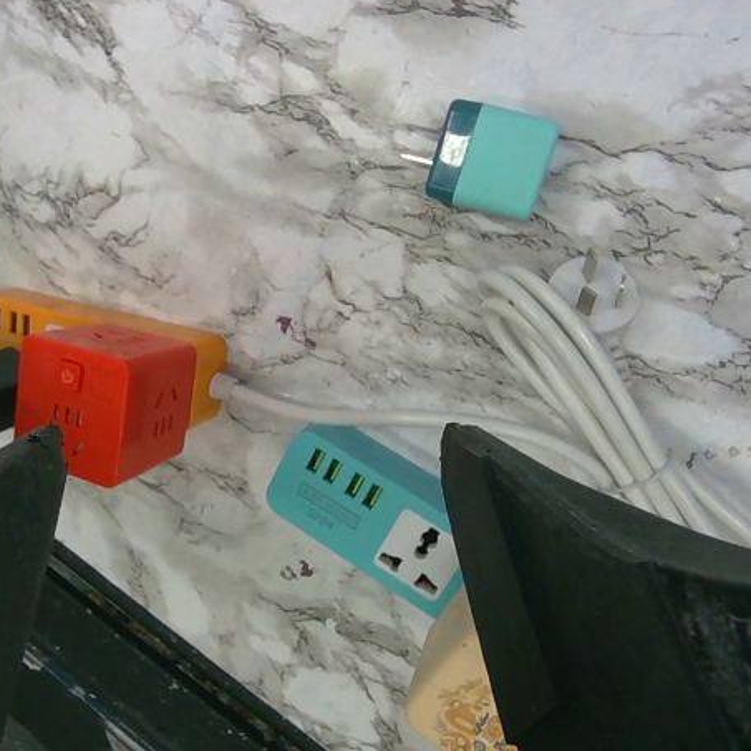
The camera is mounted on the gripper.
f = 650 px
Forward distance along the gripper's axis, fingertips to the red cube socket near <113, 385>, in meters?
0.088
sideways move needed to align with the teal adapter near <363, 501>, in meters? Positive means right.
0.045
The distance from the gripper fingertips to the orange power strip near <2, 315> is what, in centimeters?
27.6
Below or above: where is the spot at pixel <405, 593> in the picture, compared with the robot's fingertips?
below
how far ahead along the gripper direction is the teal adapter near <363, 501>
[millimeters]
64
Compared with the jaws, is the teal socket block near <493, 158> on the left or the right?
right
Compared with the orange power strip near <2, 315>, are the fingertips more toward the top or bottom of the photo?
bottom
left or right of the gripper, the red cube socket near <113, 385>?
left
